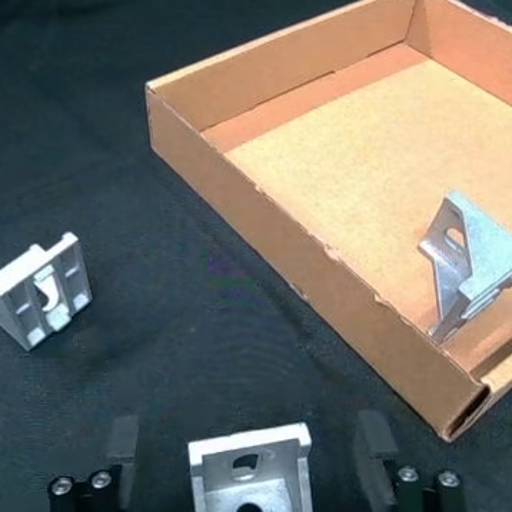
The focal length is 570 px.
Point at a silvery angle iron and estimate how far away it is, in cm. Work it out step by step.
Location: (249, 498)
Edges: (193, 491), (311, 485)
Span in pixels = sqrt((311 - 193)**2 + (491 - 485)**2) = 118 px
True span ~ 3.6 cm
Distance = focal length * true span / span in pixels = 570 * 3.6 / 118 = 17.4 cm
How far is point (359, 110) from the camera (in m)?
0.32
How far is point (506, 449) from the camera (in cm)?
20.1
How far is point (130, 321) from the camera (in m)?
0.23
